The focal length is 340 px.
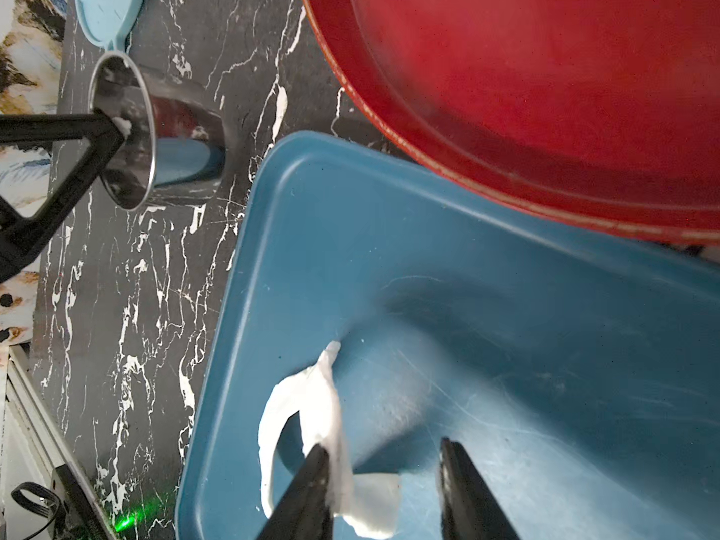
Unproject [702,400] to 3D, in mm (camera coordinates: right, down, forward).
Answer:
(100, 35, 90)

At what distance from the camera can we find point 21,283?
1.639 ft

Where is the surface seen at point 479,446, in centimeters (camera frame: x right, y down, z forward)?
(4.7, 6.4, 12.8)

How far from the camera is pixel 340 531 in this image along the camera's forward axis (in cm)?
16.8

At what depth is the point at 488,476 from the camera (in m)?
0.126

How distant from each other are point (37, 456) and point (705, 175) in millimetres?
662

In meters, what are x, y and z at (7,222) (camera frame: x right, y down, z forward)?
(-0.165, -0.021, 0.174)

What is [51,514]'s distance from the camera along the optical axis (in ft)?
1.277

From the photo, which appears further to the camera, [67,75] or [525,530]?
[67,75]

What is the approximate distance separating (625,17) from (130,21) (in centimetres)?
36.0

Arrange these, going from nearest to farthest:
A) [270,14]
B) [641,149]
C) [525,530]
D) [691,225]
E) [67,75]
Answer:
1. [691,225]
2. [641,149]
3. [525,530]
4. [270,14]
5. [67,75]

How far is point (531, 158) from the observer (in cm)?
11.6

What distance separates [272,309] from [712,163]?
19.2 centimetres

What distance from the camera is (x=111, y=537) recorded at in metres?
0.340

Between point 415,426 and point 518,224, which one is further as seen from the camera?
point 415,426

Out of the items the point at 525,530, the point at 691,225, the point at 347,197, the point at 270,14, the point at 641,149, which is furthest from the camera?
the point at 270,14

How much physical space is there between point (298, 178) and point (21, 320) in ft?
1.819

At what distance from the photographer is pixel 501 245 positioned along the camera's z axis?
0.402 ft

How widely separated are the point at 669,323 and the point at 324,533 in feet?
0.368

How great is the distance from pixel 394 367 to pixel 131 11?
0.346m

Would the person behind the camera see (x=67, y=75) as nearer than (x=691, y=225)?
No

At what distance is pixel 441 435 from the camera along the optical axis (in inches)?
5.40

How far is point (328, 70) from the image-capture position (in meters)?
0.178
